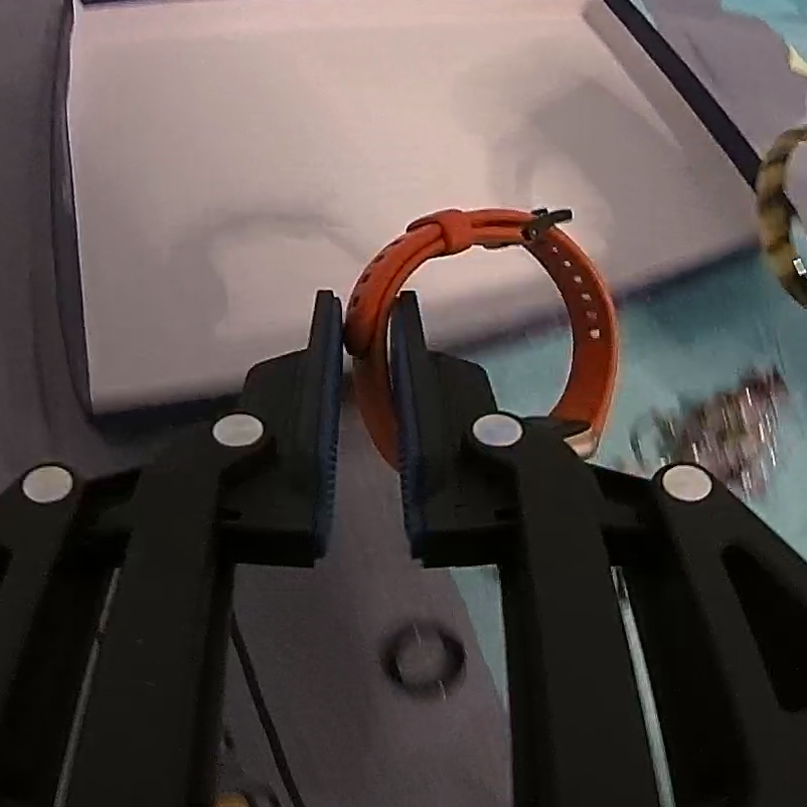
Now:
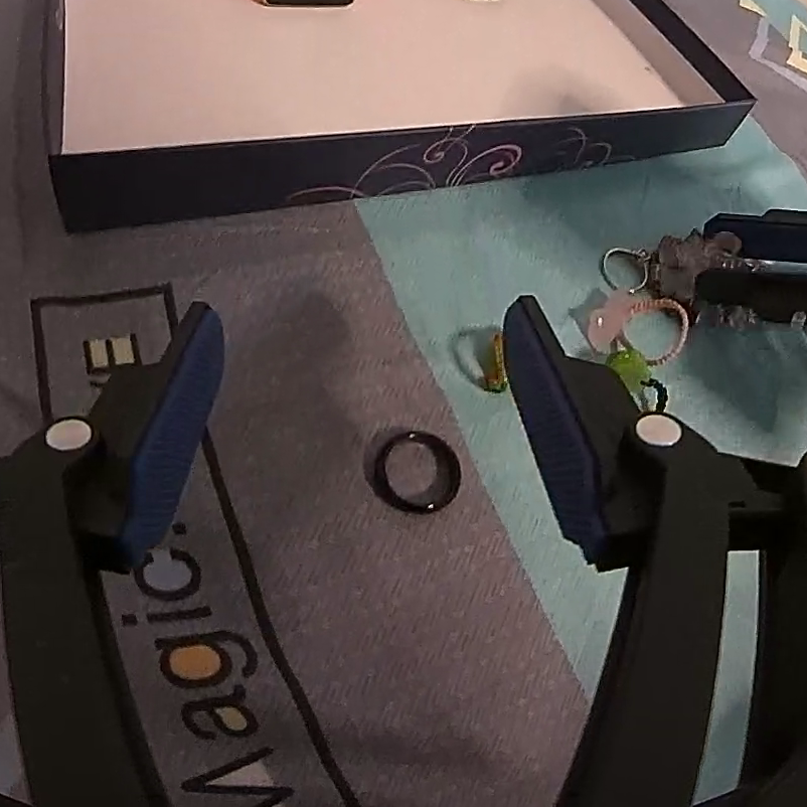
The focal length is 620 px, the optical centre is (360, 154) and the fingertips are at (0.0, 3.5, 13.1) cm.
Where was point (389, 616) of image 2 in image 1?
[403, 781]
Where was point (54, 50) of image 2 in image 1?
[64, 231]
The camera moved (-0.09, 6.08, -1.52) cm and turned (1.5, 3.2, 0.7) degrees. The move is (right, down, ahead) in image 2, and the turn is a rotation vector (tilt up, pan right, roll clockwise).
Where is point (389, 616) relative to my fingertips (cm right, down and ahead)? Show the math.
Match in image 1: (403, 781)
Lens distortion: too large to triangulate
Estimated depth ~ 11.2 cm
Right of the camera ~ 0.7 cm
Down from the camera ~ 10.5 cm
Offset = (right, down, depth) - fingertips = (0.7, 10.5, 11.2) - (0.0, 3.5, 13.1) = (0.7, 7.0, -1.9) cm
If I closed now, would that point be between the fingertips? no
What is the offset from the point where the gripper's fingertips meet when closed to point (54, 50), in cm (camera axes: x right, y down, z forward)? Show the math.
Match in image 1: (64, 231)
Lens distortion: too large to triangulate
Estimated depth ~ 17.6 cm
Right of the camera ~ -9.6 cm
Down from the camera ~ -3.3 cm
Offset = (right, down, depth) - fingertips = (-9.6, -3.3, 17.6) - (0.0, 3.5, 13.1) = (-9.6, -6.8, 4.5) cm
If I closed now, would that point be between the fingertips? no
